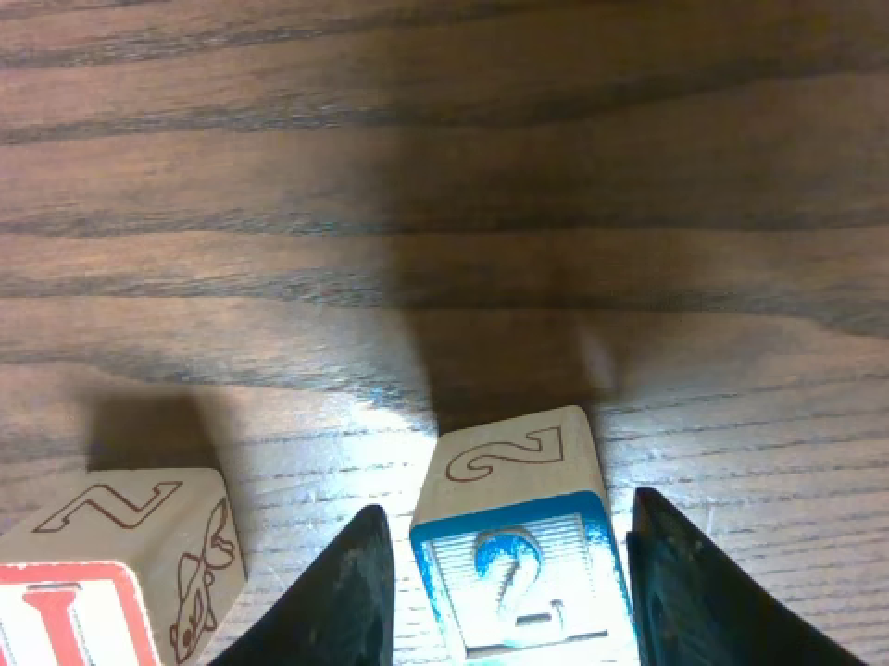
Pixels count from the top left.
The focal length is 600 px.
(1) I need to line up with the block near (102, 585). How far sideways?
Solution: 2.4 inches to the left.
(2) I want to know how far the block near (102, 585) is from the camera.
Solution: 3.7 inches.
